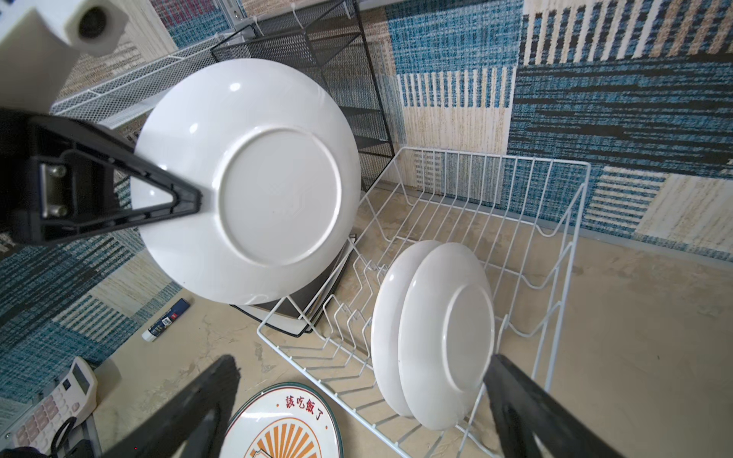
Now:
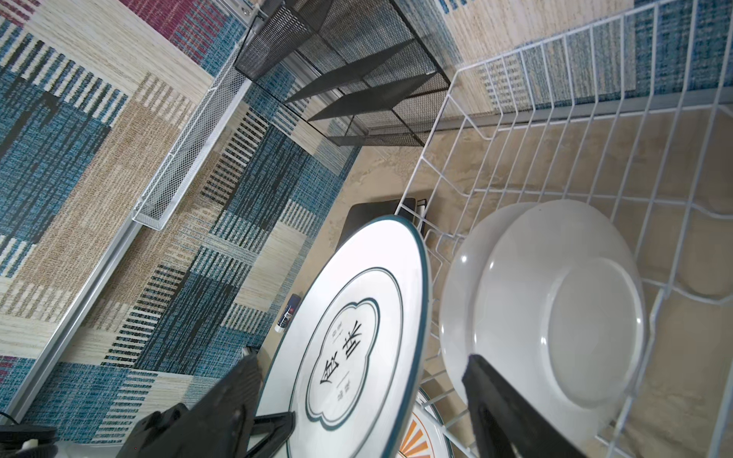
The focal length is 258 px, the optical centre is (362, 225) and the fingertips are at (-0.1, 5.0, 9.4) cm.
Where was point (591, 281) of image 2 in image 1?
[473, 299]
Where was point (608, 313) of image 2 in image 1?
[478, 324]
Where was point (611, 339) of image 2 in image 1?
[478, 344]
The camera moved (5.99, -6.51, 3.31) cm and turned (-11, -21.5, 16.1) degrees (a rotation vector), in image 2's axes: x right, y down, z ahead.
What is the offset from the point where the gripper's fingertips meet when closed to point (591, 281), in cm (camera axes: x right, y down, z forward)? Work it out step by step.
In image 1: (473, 299)
Lens distortion: small
With the camera's turn undone = (473, 299) rotated by (11, 21.5, -16.1) degrees = (626, 203)
Shift in y = 203 - 281 = -78 px
Pixels from centre = 203 - 225 = -22 px
Depth = (focal length · move down - pixels from centre · move ahead) / shift = (258 · (-6.51) - (-22) · 3.31) / (-78) = (-1679.58 - (-72.82)) / (-78) = -1606.76 / (-78) = 20.6 cm
Right of the camera ≈ 18.4 cm
Down from the camera ≈ 4.1 cm
From the fingertips = (right, down, depth) - fingertips = (18.4, 4.1, 20.6) - (-0.1, 5.0, 9.4) = (18.5, -0.9, 11.2) cm
Would closing now pinch that exact spot? no
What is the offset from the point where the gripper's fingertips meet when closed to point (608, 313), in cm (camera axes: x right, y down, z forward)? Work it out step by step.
In image 1: (478, 324)
Lens distortion: small
With the camera's turn undone = (478, 324) rotated by (11, 21.5, -16.1) degrees = (640, 232)
Shift in y = 232 - 313 = -81 px
Pixels from centre = 232 - 225 = 7 px
Depth = (focal length · move down - pixels from centre · move ahead) / shift = (258 · (-6.51) - 7 · 3.31) / (-81) = (-1679.58 - 23.17) / (-81) = -1702.75 / (-81) = 21.0 cm
Right of the camera ≈ 20.1 cm
Down from the camera ≈ 6.7 cm
From the fingertips = (right, down, depth) - fingertips = (20.1, 6.7, 21.0) - (-0.1, 5.0, 9.4) = (20.2, 1.7, 11.6) cm
Would closing now pinch that exact spot? no
